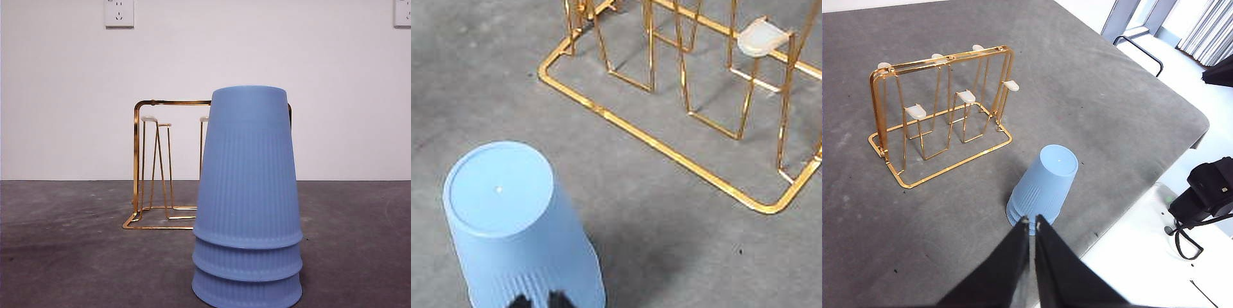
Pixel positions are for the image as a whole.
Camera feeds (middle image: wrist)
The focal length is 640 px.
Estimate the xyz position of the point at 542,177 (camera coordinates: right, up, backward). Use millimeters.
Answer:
(-35, -11, -300)

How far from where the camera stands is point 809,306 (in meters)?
0.418

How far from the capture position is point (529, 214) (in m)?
0.289

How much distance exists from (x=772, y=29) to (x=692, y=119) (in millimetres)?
153

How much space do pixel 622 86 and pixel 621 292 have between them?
17.9cm

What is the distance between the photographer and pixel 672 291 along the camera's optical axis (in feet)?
1.407

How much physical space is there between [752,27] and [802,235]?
15.5 cm

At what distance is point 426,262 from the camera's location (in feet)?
1.486

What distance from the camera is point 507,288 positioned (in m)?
0.319

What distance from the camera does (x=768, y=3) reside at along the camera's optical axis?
1.870 feet

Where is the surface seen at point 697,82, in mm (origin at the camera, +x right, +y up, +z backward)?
(64, 57, -527)

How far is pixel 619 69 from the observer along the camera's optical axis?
542 mm

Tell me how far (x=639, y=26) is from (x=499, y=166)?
29.8cm

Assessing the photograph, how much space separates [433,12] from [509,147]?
0.342 m

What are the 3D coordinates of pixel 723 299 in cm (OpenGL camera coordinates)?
(6.8, -9.3, -42.3)

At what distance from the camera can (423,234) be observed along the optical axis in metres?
0.467

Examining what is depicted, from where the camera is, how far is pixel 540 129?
51.3 cm

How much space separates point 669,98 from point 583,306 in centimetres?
20.4
